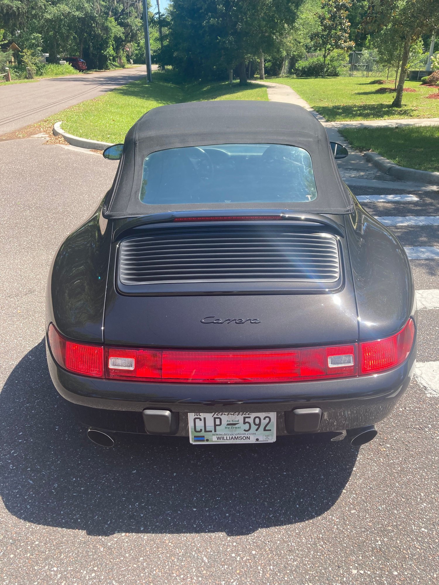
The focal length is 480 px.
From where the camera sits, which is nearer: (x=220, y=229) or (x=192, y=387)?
(x=192, y=387)

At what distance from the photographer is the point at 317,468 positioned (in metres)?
2.58

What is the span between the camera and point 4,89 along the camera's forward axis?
28359 mm

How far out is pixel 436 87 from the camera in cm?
2794

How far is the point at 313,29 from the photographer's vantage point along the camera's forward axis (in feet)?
132

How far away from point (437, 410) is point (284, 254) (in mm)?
1540

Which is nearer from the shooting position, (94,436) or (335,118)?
(94,436)

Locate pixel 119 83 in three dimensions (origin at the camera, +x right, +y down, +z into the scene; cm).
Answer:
(-708, -1483, 3434)

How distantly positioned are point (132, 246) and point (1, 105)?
20.7 meters

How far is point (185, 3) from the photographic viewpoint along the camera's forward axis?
3150 cm

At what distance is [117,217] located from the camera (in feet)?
9.01

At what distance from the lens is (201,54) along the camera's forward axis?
3434cm

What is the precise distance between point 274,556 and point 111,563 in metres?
0.69

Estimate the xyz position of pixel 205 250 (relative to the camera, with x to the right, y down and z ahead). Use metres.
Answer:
(-0.07, -0.21, 2.40)

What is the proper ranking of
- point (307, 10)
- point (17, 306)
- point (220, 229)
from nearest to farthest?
point (220, 229) → point (17, 306) → point (307, 10)

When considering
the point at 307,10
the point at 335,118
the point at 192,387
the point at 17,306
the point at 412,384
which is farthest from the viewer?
the point at 307,10

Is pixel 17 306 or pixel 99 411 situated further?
pixel 17 306

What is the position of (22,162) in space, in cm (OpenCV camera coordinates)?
(-394, -261, 972)

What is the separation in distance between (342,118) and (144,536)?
15.8 metres

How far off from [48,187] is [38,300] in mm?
4259

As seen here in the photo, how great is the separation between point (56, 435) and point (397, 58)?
18.2 metres

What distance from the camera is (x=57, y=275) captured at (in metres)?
2.67

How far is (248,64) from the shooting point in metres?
40.7
